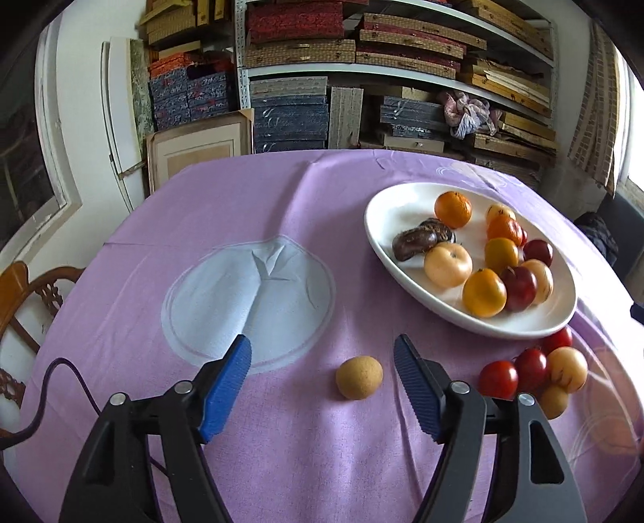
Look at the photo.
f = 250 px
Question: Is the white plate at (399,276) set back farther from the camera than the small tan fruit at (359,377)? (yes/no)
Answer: yes

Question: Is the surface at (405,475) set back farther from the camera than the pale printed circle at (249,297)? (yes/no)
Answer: no

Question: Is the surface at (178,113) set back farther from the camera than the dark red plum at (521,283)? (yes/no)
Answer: yes

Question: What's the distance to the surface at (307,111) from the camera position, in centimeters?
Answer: 106.5 cm

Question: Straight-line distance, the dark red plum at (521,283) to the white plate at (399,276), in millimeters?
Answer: 110 mm

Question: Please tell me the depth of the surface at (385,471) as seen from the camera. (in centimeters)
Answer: 10.6 cm

